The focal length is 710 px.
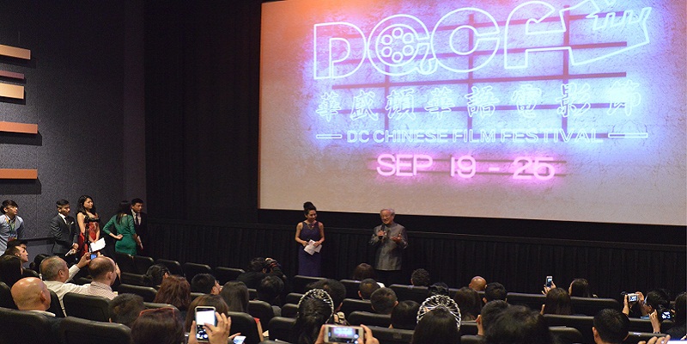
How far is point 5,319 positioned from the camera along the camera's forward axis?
394 cm

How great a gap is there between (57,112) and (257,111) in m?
3.09

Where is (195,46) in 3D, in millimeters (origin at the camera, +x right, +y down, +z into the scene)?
(-2326, -1962, 11219)

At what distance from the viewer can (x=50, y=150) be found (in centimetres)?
1077

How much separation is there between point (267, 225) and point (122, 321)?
6.40 m

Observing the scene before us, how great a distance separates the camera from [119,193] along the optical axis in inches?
468

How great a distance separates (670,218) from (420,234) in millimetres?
2968

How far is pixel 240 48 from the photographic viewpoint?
10.7m

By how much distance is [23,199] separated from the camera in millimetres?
10320

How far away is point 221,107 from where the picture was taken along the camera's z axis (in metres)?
10.9

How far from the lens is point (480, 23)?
28.9 ft

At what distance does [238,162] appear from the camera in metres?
10.8

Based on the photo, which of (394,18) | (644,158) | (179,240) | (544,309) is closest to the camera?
(544,309)

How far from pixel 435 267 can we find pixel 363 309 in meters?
3.89

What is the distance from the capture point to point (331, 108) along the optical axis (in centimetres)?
985

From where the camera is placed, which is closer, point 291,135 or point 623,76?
point 623,76

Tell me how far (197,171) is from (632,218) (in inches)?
253

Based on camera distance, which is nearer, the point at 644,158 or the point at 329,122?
the point at 644,158

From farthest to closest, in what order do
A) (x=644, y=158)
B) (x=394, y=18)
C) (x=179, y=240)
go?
(x=179, y=240), (x=394, y=18), (x=644, y=158)

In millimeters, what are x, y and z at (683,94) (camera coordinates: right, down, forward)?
(3671, -840, 7723)

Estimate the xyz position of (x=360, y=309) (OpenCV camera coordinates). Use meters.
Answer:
(0.13, 1.04, 5.45)

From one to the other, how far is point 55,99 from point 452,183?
615 cm

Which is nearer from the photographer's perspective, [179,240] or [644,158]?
[644,158]
